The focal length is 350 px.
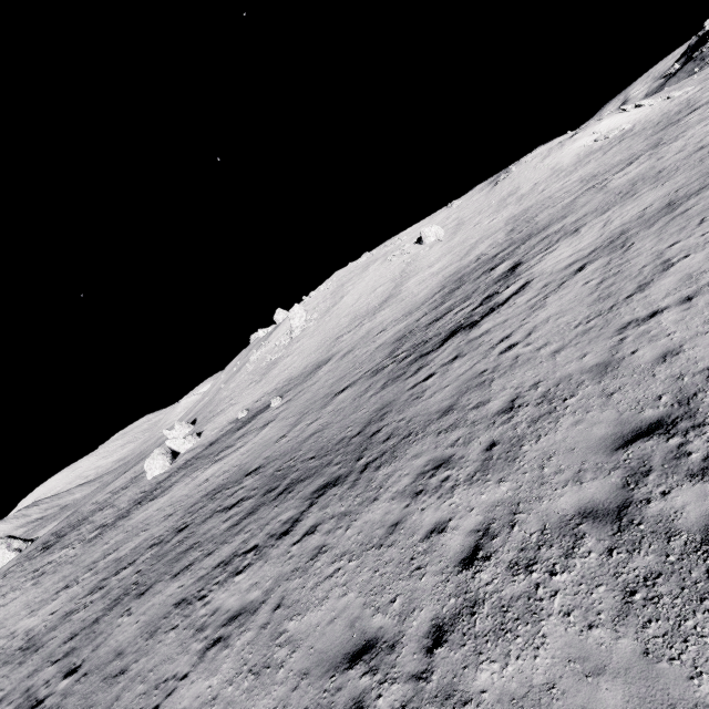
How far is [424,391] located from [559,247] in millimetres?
12495

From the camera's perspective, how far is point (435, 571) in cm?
598

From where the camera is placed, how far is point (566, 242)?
62.8 feet

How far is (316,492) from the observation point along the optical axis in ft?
37.1

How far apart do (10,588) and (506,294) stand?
1670 inches

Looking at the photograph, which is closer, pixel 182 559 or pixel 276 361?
pixel 182 559

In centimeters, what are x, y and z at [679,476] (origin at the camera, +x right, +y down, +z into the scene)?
(451, 170, 491)

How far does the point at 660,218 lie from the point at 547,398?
37.4ft

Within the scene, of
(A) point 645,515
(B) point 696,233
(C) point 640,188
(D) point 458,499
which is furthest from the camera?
(C) point 640,188

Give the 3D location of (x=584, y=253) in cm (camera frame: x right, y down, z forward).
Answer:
(1029, -454, 1588)

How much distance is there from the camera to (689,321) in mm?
7637

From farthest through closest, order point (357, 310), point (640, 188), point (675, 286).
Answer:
point (357, 310), point (640, 188), point (675, 286)

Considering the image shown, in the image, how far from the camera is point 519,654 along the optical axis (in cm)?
423

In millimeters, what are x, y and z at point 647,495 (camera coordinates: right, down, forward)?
(4094, 1974, 4953)

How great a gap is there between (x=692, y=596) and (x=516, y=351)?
8198 millimetres

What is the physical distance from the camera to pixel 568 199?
2867 centimetres

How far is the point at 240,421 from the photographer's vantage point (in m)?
34.5

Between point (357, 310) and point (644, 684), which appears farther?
point (357, 310)

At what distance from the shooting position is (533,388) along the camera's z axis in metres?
8.99

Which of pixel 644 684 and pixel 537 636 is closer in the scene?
pixel 644 684

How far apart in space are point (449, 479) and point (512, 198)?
4584cm

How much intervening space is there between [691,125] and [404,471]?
113ft

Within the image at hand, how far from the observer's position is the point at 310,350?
4275 cm
